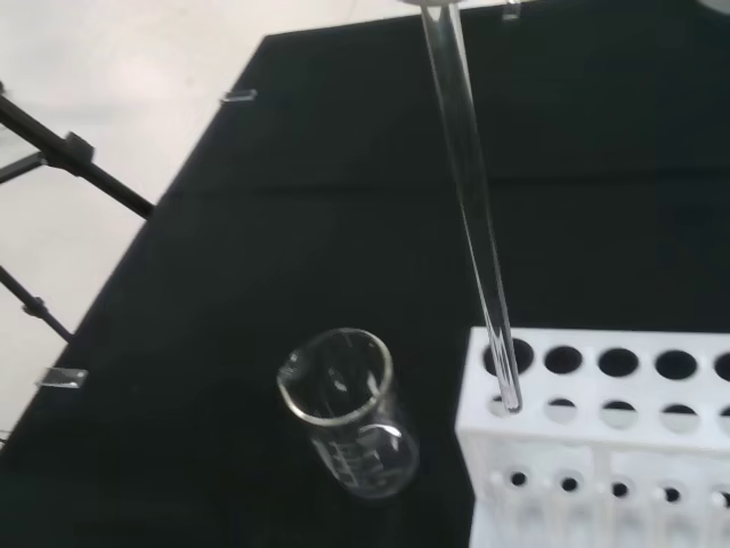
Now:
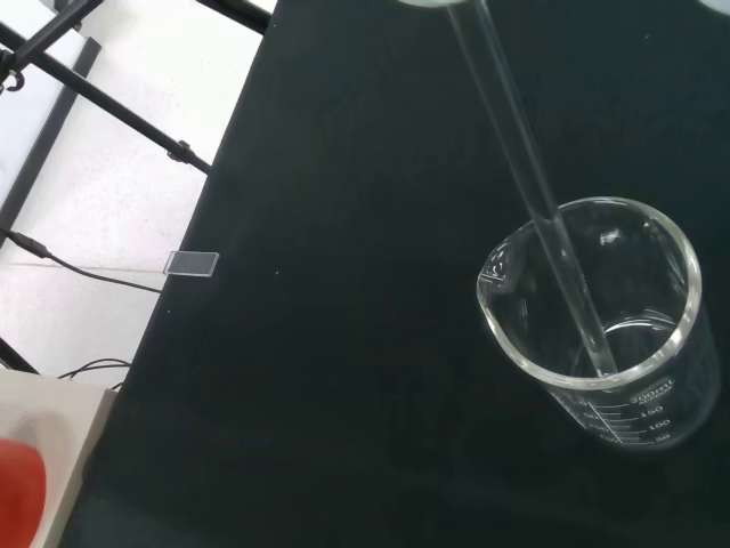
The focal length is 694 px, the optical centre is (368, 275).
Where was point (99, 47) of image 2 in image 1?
out of view
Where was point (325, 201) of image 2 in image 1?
[181, 337]
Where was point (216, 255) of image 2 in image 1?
[85, 372]
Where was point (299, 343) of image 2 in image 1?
[147, 436]
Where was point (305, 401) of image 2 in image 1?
[145, 478]
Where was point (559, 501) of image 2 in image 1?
[318, 534]
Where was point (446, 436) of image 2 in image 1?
[249, 497]
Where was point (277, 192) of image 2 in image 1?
[144, 329]
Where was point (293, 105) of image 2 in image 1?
[166, 270]
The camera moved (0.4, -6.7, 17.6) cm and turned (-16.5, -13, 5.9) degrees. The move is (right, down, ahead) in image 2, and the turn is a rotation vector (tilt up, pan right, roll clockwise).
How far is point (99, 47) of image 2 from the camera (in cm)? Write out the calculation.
Match in image 1: out of view, so can't triangulate
Depth ≈ 230.0 cm
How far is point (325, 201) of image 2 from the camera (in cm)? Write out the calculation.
Match in image 1: (181, 337)
Lens distortion: small
With the camera's turn undone = (181, 337) rotated by (16.5, 13, -5.9) degrees = (339, 147)
Parallax in y = 147 − 201 = -54 px
Pixels from centre = 147 − 275 = -128 px
Depth = (focal length × move down − pixels from centre × move ahead) ÷ parallax = (694 × (-6.7) − (-128) × 17.6) ÷ (-54) = (-4649.8 − (-2252.8)) ÷ (-54) = -2397 ÷ (-54) = 44.4 cm
